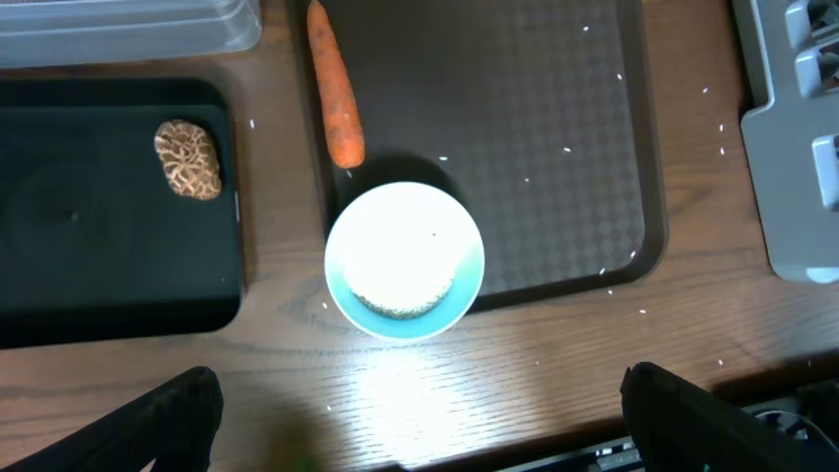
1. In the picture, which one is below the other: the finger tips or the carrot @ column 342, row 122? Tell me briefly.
The finger tips appear below the carrot @ column 342, row 122 in the picture.
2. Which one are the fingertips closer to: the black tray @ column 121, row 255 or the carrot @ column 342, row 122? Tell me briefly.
the carrot
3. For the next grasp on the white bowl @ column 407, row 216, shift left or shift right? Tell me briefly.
Left, I think.
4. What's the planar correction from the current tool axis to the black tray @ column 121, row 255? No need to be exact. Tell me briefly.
It's 0.24 meters to the left and 0.09 meters down.
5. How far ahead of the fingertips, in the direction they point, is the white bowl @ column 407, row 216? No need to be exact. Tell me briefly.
Approx. 0.25 meters.
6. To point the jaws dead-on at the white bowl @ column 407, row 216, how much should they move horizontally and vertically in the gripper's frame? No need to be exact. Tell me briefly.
You'd move 0.01 meters to the left and 0.07 meters down.
